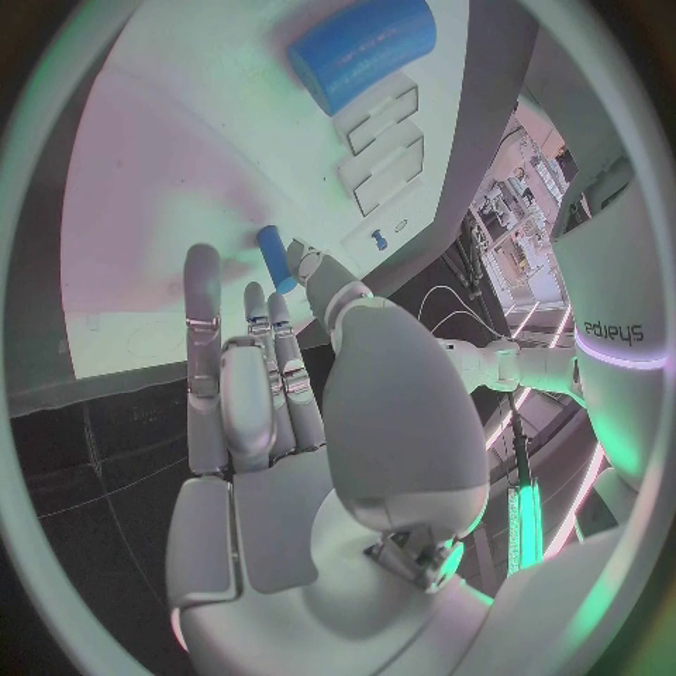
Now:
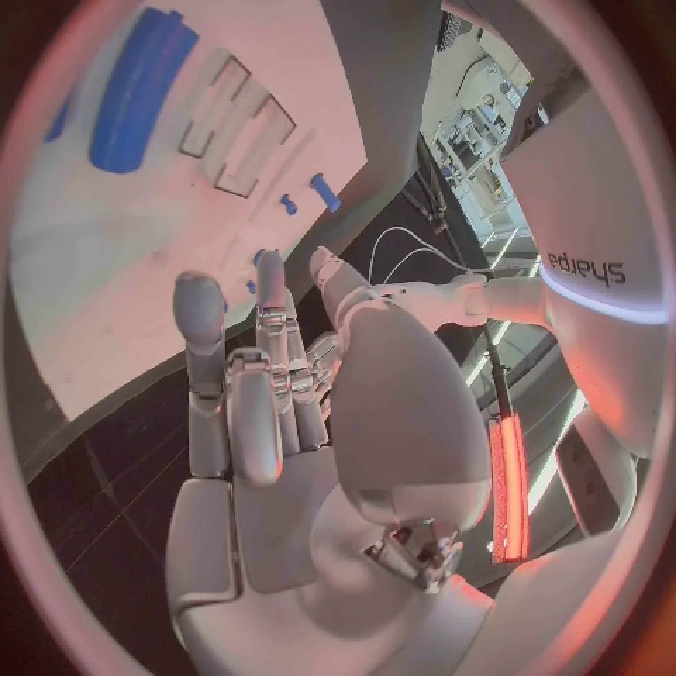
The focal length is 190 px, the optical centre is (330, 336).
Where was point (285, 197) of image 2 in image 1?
[377, 232]
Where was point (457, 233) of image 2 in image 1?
[487, 301]
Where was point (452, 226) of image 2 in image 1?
[483, 293]
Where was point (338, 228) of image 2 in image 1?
[389, 278]
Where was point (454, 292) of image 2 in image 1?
[491, 356]
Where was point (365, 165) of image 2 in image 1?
[430, 224]
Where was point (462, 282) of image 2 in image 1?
[498, 347]
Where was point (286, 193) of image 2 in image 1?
[379, 228]
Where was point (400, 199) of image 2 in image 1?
[440, 262]
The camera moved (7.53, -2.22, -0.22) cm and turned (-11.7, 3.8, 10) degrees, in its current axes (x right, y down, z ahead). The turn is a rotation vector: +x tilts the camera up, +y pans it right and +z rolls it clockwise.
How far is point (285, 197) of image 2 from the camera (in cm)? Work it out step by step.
In image 1: (377, 232)
Lens distortion: too large to triangulate
Depth ≈ 19.7 cm
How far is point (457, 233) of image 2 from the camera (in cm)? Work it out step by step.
In image 1: (487, 301)
Lens distortion: too large to triangulate
Depth ≈ 111.1 cm
